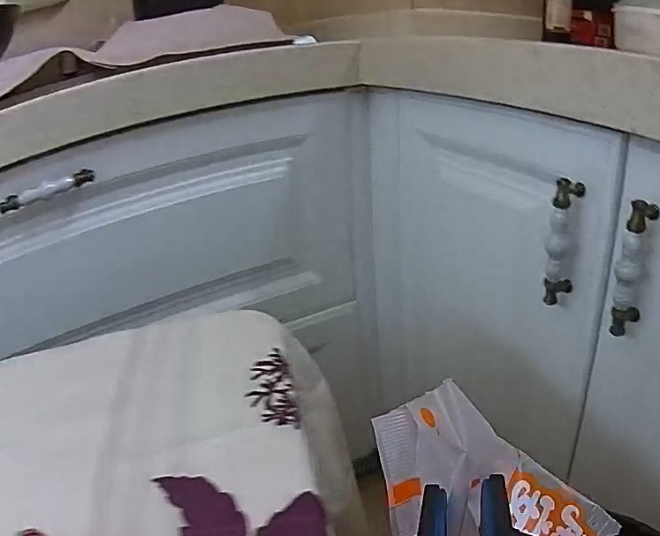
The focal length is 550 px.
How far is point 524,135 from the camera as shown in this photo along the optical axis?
47.5 centimetres

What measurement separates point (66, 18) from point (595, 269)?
1.085 metres

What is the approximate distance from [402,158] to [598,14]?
45.4cm

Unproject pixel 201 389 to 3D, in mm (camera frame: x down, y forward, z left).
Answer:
(68, 309, 77)

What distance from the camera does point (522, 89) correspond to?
1.430ft

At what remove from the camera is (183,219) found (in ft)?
2.159

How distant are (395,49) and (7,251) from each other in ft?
1.643

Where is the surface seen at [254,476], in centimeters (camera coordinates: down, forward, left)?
(9.5, 23.9, 3.9)

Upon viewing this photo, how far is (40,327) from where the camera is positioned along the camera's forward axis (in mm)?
605

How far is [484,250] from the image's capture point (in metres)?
0.572

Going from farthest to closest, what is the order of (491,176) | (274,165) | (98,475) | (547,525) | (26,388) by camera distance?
(274,165)
(491,176)
(26,388)
(98,475)
(547,525)

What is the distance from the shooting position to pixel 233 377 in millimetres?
317

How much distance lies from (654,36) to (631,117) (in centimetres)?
49.4

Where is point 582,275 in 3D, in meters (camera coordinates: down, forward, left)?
(0.002, 0.446, -0.223)

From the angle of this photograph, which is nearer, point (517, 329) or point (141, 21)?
point (517, 329)

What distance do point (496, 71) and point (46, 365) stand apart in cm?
44.2

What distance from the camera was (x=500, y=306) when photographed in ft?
1.865

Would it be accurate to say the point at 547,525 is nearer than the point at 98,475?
Yes

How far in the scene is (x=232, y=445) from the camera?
0.861 ft

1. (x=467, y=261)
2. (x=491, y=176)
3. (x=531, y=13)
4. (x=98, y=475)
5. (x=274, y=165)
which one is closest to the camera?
(x=98, y=475)

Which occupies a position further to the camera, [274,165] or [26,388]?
[274,165]

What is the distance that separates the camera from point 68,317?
0.621 m

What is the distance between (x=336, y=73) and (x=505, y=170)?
272 mm
